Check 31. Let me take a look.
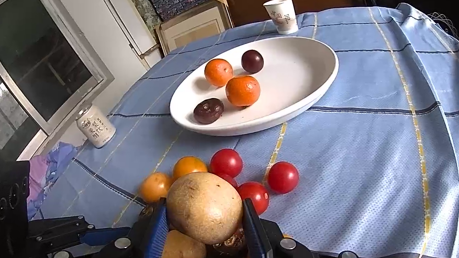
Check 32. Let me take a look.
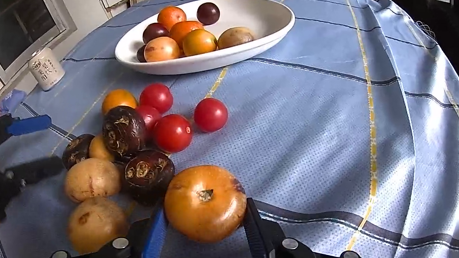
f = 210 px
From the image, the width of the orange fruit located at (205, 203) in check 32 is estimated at 43 millimeters.
